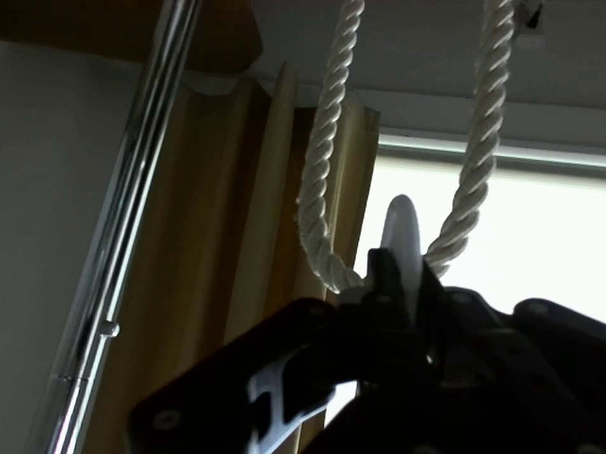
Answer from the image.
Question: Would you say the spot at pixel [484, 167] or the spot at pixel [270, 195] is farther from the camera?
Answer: The spot at pixel [270, 195]

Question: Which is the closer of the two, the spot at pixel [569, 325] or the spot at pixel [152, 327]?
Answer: The spot at pixel [569, 325]

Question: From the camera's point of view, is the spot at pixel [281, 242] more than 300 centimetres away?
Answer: No

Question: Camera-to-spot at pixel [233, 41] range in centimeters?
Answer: About 109.9 centimetres

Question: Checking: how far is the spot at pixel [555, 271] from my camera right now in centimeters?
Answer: About 118.4 centimetres

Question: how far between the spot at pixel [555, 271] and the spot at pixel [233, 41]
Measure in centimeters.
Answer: About 98.7 centimetres

